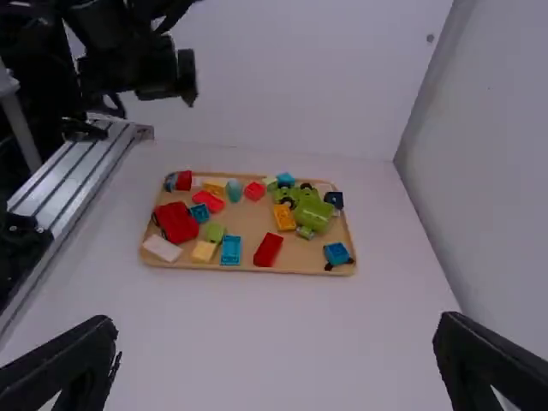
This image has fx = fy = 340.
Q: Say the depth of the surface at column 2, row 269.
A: 437 mm
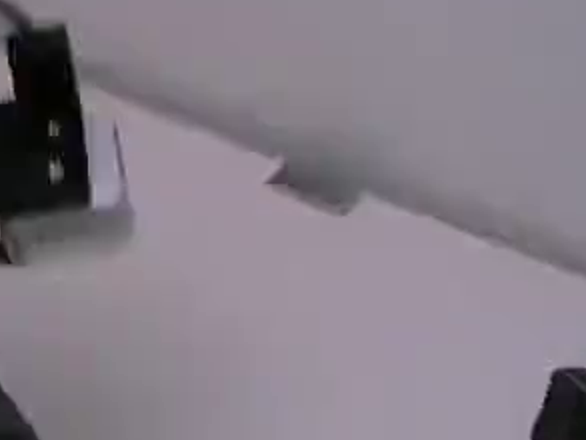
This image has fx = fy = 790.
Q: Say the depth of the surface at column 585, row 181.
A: 540 mm
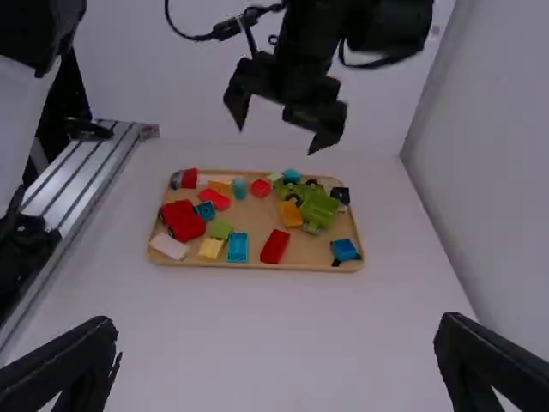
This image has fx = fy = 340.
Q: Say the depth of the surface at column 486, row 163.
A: 575 mm
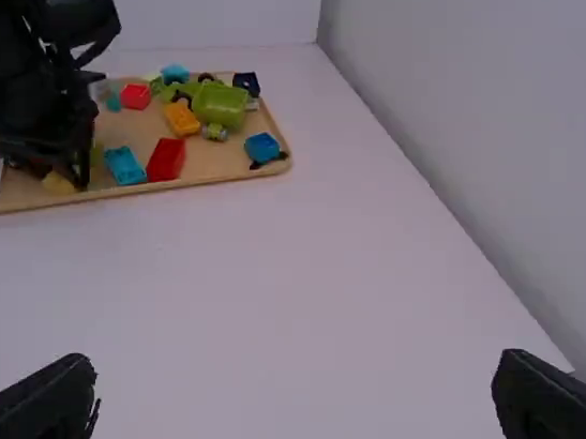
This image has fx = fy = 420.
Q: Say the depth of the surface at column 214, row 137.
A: 566 mm
